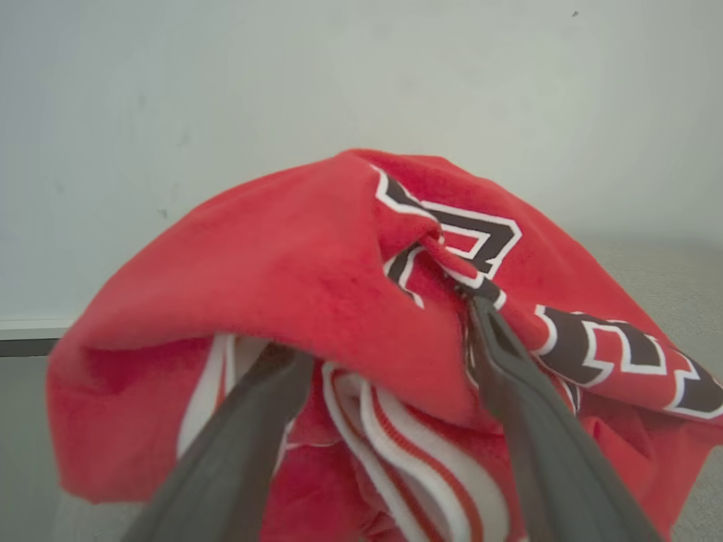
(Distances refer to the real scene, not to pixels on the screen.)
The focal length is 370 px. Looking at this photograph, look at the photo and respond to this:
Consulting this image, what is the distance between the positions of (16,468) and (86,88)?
0.421 m

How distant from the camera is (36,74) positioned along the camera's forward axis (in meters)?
0.333

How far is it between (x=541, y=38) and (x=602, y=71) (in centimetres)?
8.2

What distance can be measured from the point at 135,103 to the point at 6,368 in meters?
0.414

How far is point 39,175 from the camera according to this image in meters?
0.391

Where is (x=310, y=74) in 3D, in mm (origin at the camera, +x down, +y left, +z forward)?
(-176, 44, 347)

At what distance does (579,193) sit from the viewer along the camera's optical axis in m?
0.452

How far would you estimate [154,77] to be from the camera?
0.342m

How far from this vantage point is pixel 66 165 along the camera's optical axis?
38.8 cm

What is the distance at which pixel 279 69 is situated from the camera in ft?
1.128

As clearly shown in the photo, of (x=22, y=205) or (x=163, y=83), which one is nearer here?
(x=163, y=83)

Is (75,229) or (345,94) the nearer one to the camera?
(345,94)

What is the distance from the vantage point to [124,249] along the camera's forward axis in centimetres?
45.7

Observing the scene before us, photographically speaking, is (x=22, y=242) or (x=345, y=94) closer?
(x=345, y=94)

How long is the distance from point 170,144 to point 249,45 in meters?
0.123

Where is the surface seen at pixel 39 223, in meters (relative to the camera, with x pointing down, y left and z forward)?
(-0.050, 0.342, 0.426)

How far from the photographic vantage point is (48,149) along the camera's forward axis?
14.78 inches

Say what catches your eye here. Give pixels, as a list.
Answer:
- lettered jersey (315, 286)
